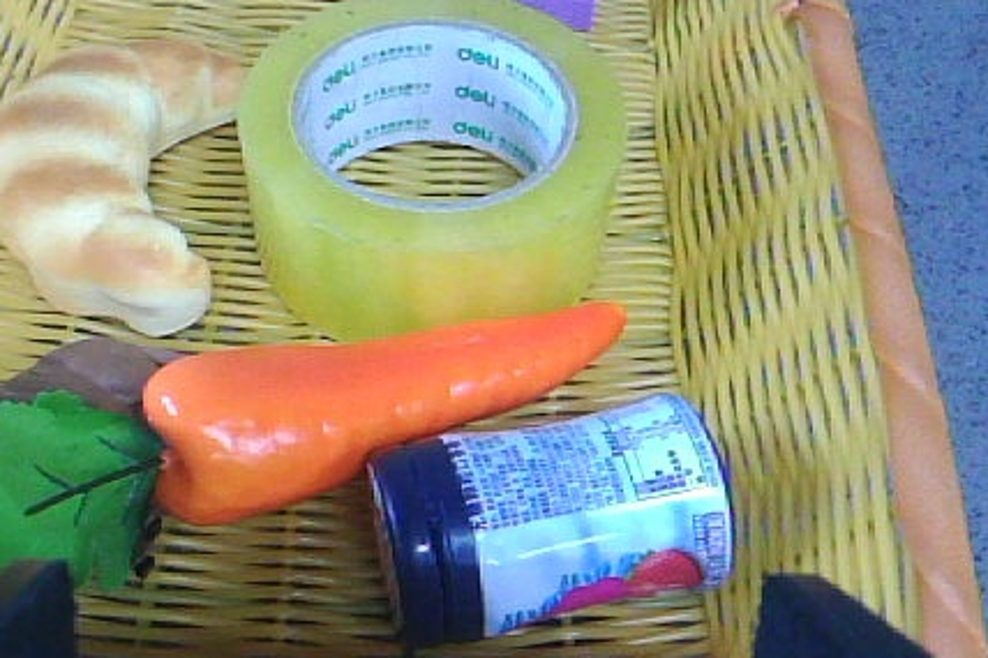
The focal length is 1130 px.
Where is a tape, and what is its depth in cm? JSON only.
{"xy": [395, 65], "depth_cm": 35.8}
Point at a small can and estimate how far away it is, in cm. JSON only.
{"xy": [509, 527], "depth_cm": 24.6}
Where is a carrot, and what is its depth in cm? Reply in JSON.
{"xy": [268, 428], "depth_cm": 26.0}
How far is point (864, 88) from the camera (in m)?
0.32
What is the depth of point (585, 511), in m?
0.25
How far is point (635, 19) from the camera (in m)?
0.42
